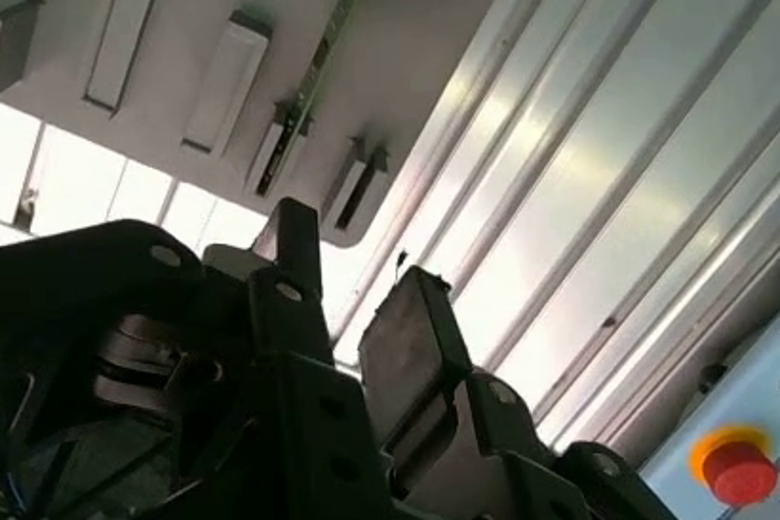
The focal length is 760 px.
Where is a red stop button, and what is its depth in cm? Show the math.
Position in the image: (742, 477)
Opposite edges: (709, 484), (772, 463)
Size in the image = √((772 - 709)² + (484 - 463)²) = 66 px
Actual size ≈ 2.8 cm
Distance from the camera = focal length × actual size / size in the image = 760 × 2.8 / 66 = 32.2 cm
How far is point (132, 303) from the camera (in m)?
0.101
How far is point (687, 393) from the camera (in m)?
0.386
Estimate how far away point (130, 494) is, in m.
1.574
